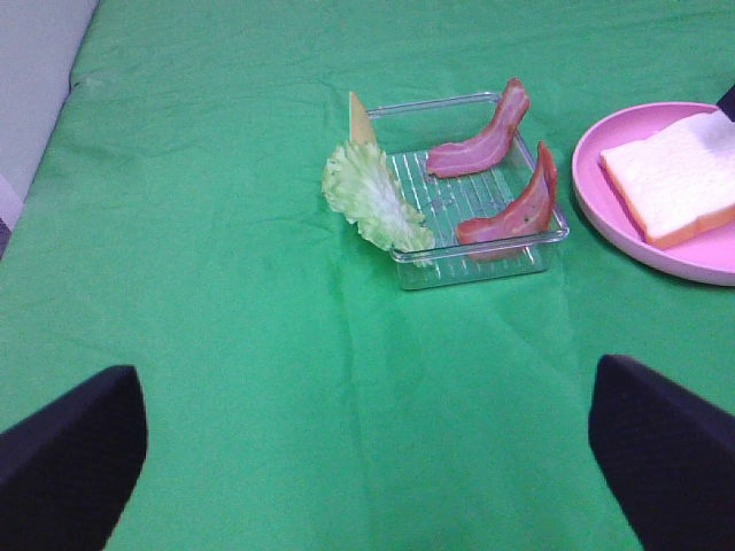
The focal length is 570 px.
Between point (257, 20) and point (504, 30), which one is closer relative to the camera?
point (504, 30)

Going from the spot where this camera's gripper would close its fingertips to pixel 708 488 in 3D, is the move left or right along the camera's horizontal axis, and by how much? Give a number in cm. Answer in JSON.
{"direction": "right", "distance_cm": 5.1}

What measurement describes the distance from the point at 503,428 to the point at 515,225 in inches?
6.87

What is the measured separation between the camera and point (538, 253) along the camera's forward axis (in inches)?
18.27

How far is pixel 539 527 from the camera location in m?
0.33

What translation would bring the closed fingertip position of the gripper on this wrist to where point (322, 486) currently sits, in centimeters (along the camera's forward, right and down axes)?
(23.5, -2.7, 11.6)

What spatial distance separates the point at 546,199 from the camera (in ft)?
1.46

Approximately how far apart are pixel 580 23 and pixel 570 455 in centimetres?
56.5

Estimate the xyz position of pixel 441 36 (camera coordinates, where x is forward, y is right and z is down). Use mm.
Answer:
(718, 96, -270)

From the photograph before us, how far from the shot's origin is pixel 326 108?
0.63 meters

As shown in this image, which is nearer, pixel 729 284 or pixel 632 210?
pixel 729 284

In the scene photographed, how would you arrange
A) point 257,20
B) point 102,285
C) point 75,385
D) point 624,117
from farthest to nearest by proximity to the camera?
point 257,20, point 624,117, point 102,285, point 75,385

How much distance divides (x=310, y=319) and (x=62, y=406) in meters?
0.34

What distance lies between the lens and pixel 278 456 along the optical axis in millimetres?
369

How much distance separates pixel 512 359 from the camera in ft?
1.33

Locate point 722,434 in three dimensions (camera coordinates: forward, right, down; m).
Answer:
(0.085, 0.053, 0.028)

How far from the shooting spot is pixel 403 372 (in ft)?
1.33

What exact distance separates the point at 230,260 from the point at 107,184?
174 mm

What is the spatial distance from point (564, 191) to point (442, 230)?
0.12m

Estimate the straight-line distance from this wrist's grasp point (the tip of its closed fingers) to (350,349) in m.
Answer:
0.30

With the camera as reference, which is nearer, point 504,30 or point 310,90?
point 310,90

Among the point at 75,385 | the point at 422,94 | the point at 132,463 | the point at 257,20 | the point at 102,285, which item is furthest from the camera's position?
the point at 257,20

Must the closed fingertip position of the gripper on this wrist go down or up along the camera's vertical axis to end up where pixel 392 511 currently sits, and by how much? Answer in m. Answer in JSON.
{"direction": "down", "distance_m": 0.126}

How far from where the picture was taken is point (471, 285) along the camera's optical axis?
452mm

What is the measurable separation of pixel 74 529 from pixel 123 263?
429 mm

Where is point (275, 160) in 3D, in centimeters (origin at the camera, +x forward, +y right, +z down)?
(57.3, -9.1, -9.1)

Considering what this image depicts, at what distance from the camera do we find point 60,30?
0.69 m
